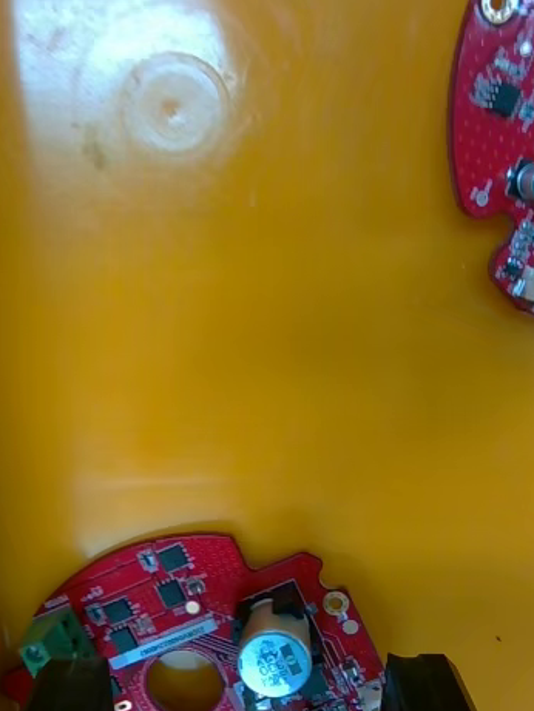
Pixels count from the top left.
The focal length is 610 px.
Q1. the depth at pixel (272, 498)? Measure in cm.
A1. 13.8 cm.

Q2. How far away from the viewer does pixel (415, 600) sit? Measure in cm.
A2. 14.7 cm.

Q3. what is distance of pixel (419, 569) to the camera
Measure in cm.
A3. 14.5 cm.

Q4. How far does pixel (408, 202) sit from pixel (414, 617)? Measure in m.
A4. 0.099 m.

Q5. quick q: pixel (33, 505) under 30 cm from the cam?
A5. Yes.

